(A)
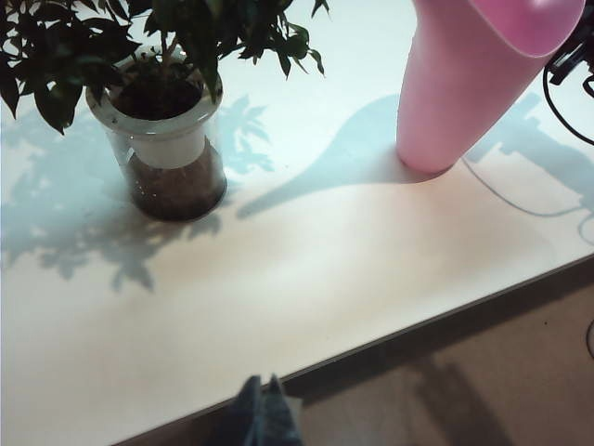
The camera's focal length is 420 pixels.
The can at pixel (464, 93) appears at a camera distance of 15.0 inches.
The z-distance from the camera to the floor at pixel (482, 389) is 43.8 inches.
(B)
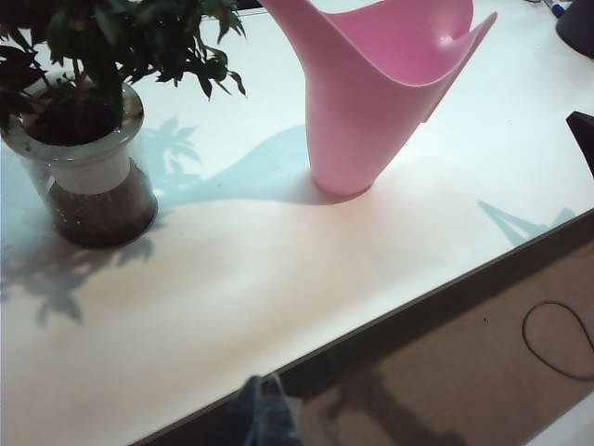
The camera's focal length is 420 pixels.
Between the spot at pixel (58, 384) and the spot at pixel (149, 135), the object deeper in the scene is the spot at pixel (149, 135).
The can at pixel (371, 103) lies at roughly 14.7 inches from the camera.
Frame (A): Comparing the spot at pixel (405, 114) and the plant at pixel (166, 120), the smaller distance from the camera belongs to the plant at pixel (166, 120).
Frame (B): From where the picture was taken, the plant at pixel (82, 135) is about 13.7 inches away.
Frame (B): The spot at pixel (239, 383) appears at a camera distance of 15.2 inches.
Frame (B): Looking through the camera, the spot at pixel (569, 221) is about 22.4 inches away.
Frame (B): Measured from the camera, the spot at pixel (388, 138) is 16.6 inches away.
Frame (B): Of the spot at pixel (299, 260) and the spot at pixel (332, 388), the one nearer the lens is the spot at pixel (299, 260).
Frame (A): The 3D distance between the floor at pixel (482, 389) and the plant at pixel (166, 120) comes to 43.1 inches.
